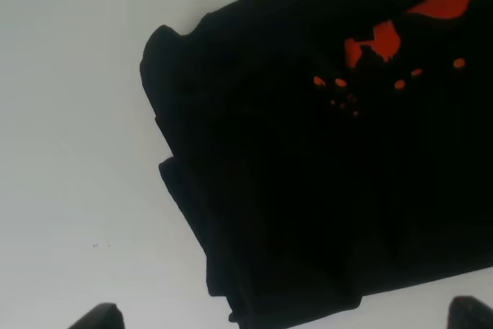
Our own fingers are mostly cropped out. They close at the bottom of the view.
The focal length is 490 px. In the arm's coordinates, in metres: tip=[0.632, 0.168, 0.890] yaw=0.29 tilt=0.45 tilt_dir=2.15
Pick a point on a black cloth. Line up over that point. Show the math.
Black cloth: pixel (329, 182)
Going straight down, the gripper lands at: (310, 259)
Offset right in the image ≈ 0.011 m
Offset up in the image ≈ 0.041 m
Image right, in the arm's axes = (cos(yaw), sin(yaw)) = (cos(0.29), sin(0.29)) = (0.958, 0.286)
Image up, in the arm's axes = (-sin(yaw), cos(yaw)) = (-0.286, 0.958)
Move = offset right × image right + offset up × image up = 0.011 × (0.958, 0.286) + 0.041 × (-0.286, 0.958) = (-0.001, 0.042) m
New position = tip + move = (0.632, 0.168) + (-0.001, 0.042) = (0.631, 0.210) m
Distance to move = √((-0.001)² + 0.042²) = 0.042 m
Lined up before moving (within 0.02 m)? 0.042 ≥ 0.02, so no
